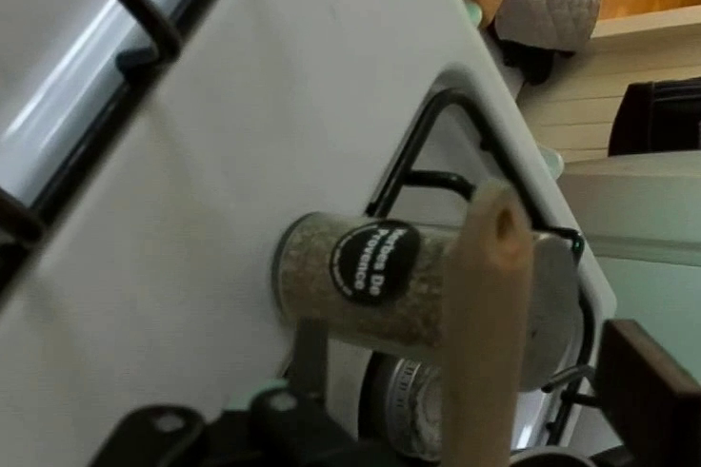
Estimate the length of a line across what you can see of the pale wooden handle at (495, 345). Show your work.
True size ≈ 1.9 cm
Edges: (441, 342), (525, 348)
Size in pixels = sqrt((525 - 441)^2 + (348 - 342)^2) = 84 px
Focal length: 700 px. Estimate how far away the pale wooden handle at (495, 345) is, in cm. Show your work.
Distance from the camera = focal length * true size / size in pixels = 700 * 1.9 / 84 = 15.8 cm
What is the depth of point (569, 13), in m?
1.598
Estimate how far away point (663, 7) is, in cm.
274.0
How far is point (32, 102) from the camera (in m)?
0.191
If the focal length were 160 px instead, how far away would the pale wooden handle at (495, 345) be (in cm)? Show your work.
Distance from the camera = focal length * true size / size in pixels = 160 * 1.9 / 84 = 3.6 cm
